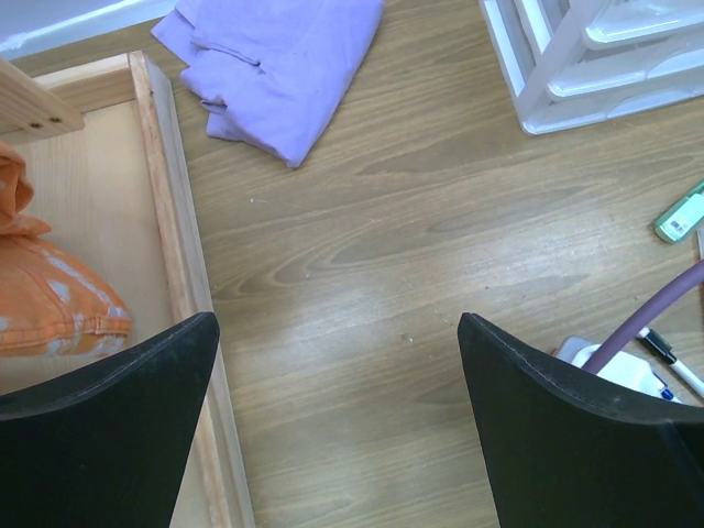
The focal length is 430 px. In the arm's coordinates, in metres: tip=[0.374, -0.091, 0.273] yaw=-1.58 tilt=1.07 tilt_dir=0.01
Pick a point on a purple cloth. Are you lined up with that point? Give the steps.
Purple cloth: pixel (275, 63)
Going straight down, the gripper lands at: (362, 342)
Error right in the picture ≈ -0.077 m
Error up in the picture ≈ 0.257 m
Picture right, in the arm's axes = (cos(yaw), sin(yaw)) = (cos(-1.58), sin(-1.58)) = (-0.009, -1.000)
Picture up, in the arm's axes = (-sin(yaw), cos(yaw)) = (1.000, -0.009)
Move = error right × picture right + error up × picture up = -0.077 × (-0.009, -1.000) + 0.257 × (1.000, -0.009) = (0.258, 0.075) m
New position = tip + move = (0.374, -0.091) + (0.258, 0.075) = (0.632, -0.016) m
Distance to move = √(0.258² + 0.075²) = 0.269 m
Lined up (within 0.02 m)? 0.269 ≥ 0.02, so no
